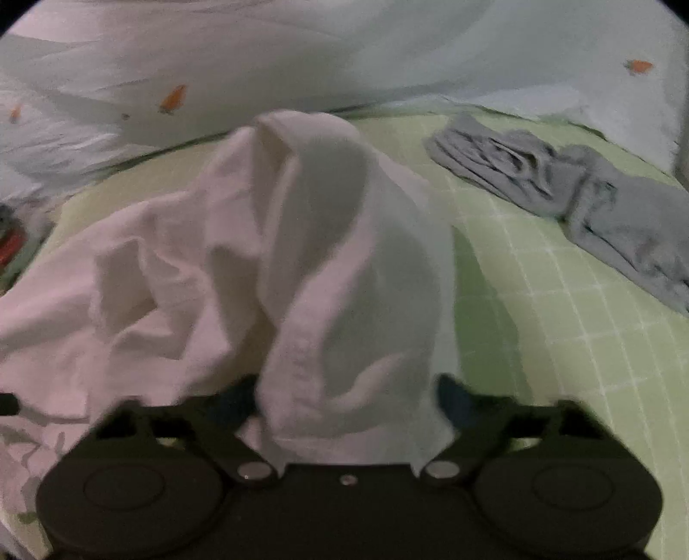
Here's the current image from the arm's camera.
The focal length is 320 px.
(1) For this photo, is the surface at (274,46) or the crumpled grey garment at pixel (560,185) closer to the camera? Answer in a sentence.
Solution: Of the surface at (274,46) and the crumpled grey garment at pixel (560,185), the camera is closer to the crumpled grey garment at pixel (560,185).
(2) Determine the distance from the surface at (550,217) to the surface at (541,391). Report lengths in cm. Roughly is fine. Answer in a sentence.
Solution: The estimated distance from the surface at (541,391) to the surface at (550,217) is 17 cm.
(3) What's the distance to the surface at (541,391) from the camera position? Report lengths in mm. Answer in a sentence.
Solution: Along the camera's viewing axis, the surface at (541,391) is 161 mm out.
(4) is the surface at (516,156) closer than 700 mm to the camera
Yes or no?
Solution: yes
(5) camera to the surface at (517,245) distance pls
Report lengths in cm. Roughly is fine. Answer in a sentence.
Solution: The surface at (517,245) has a depth from the camera of 23 cm.
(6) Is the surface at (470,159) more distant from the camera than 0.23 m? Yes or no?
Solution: yes
